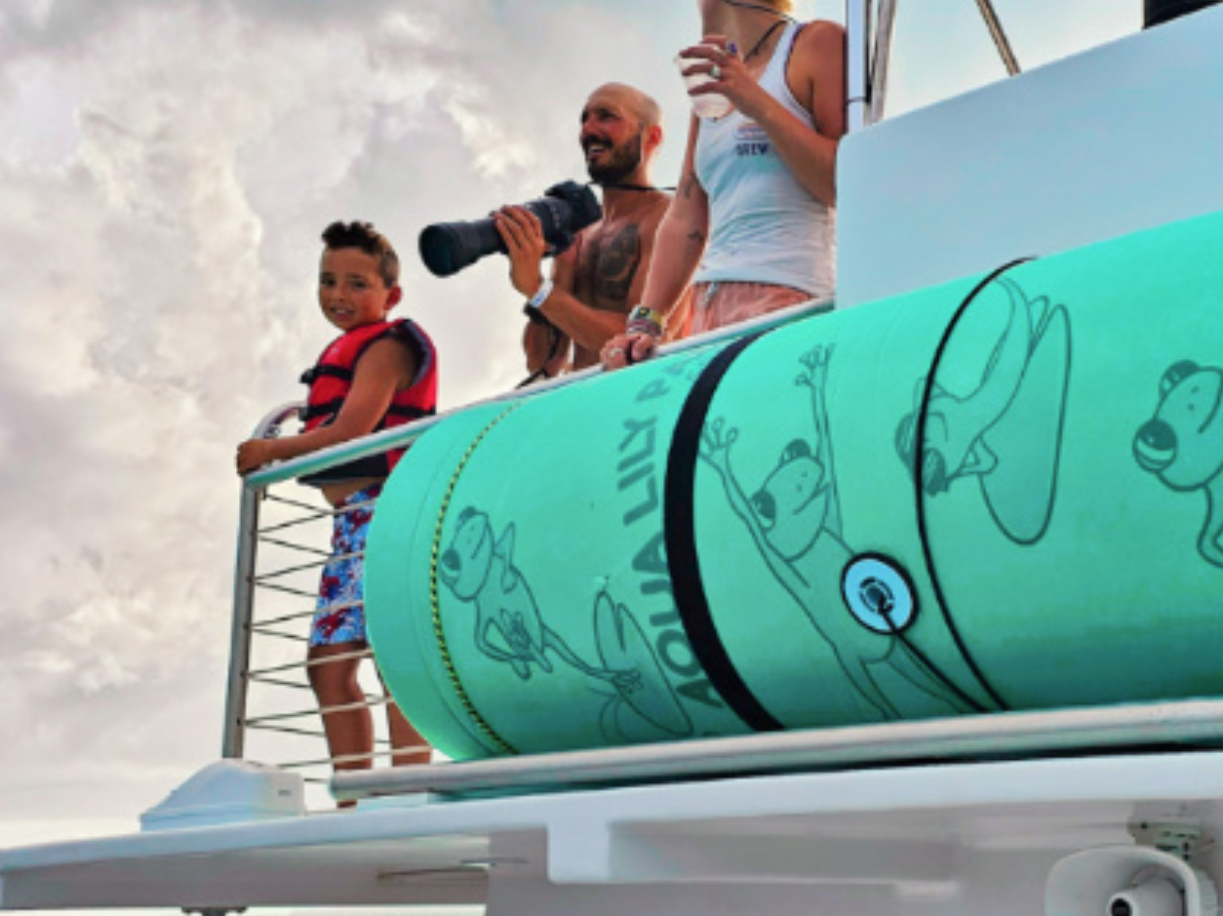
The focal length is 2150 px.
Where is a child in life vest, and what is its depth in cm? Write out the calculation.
Pixel: (329, 417)
Endpoints: (346, 768), (358, 223)
Span in the image = √((358 − 346)² + (768 − 223)²) = 545 px
Physical span ≈ 120.1 cm
Depth = focal length × physical span ÷ span in the image = 2150 × 120.1 ÷ 545 = 473.8 cm
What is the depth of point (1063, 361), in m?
2.476
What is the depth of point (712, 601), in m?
2.703
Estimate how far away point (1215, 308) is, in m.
2.403
